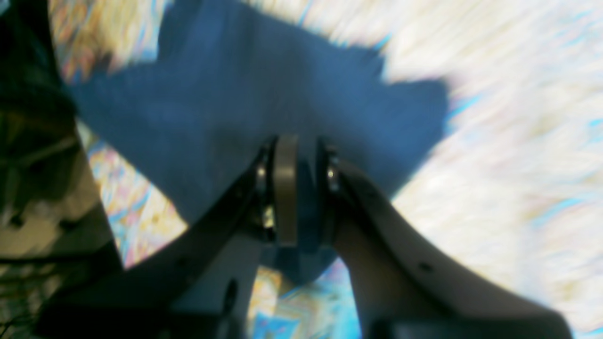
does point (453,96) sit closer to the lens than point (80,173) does Yes.
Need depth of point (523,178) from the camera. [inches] 6.4 inches.
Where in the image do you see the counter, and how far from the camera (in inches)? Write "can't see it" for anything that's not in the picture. (518,141), 6.7 inches
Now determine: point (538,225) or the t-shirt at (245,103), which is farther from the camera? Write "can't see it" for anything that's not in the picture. The t-shirt at (245,103).
